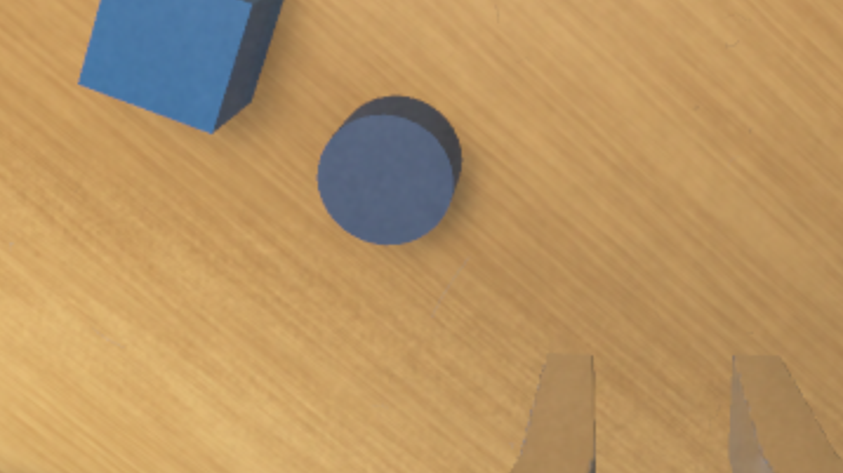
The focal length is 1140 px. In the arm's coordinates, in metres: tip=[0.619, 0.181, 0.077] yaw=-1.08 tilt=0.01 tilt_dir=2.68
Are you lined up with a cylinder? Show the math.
Cylinder: pixel (389, 170)
Spot straight below the gripper: (622, 100)
Gap right in the image ≈ -0.058 m
Gap up in the image ≈ -0.013 m
Image right, in the arm's axes = (cos(yaw), sin(yaw)) = (cos(-1.08), sin(-1.08)) = (0.471, -0.882)
Image up, in the arm's axes = (-sin(yaw), cos(yaw)) = (0.882, 0.471)
Move = gap right × image right + gap up × image up = -0.058 × (0.471, -0.882) + (-0.013) × (0.882, 0.471) = (-0.039, 0.045) m
Target = tip + move = (0.619, 0.181) + (-0.039, 0.045) = (0.580, 0.226) m
Length of the move = √((-0.039)² + 0.045²) = 0.060 m
Lined up (within 0.02 m)? 0.060 ≥ 0.02, so no
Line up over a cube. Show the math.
Cube: pixel (182, 34)
Spot straight below the gripper: (622, 100)
Gap right in the image ≈ -0.102 m
Gap up in the image ≈ 0.023 m
Image right, in the arm's axes = (cos(yaw), sin(yaw)) = (cos(-1.08), sin(-1.08)) = (0.471, -0.882)
Image up, in the arm's axes = (-sin(yaw), cos(yaw)) = (0.882, 0.471)
Move = gap right × image right + gap up × image up = -0.102 × (0.471, -0.882) + 0.023 × (0.882, 0.471) = (-0.028, 0.101) m
Target = tip + move = (0.619, 0.181) + (-0.028, 0.101) = (0.591, 0.282) m
Length of the move = √((-0.028)² + 0.101²) = 0.105 m
Lined up before the move (within 0.02 m)? 0.105 ≥ 0.02, so no
